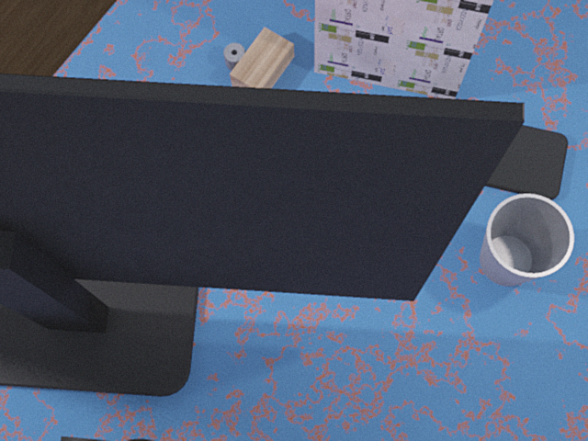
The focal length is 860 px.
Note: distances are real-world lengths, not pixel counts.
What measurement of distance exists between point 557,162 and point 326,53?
0.25 metres

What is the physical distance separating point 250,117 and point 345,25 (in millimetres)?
459

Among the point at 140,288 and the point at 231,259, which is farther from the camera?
the point at 140,288

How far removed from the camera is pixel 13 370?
80.3cm

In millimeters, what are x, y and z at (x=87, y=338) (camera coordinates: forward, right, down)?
(810, -195, 111)

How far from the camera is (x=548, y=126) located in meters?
0.87

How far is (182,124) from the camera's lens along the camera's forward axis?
0.36 meters

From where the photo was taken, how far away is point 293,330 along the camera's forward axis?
0.82 metres

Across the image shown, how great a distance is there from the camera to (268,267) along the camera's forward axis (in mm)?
615

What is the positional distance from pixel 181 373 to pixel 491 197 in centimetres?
34.6

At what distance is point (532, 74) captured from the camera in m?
0.89

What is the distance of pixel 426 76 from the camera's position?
0.84 metres

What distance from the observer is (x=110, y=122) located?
367 millimetres

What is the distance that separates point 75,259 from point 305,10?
0.41 m

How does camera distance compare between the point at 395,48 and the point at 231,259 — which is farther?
the point at 395,48

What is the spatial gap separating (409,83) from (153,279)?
34.6cm

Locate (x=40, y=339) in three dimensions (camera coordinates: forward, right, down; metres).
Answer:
(0.811, -0.239, 0.112)

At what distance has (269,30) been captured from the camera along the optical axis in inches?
34.52

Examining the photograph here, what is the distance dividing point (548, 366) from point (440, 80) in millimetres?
293

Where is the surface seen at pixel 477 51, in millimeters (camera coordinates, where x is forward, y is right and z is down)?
(896, 191, -176)
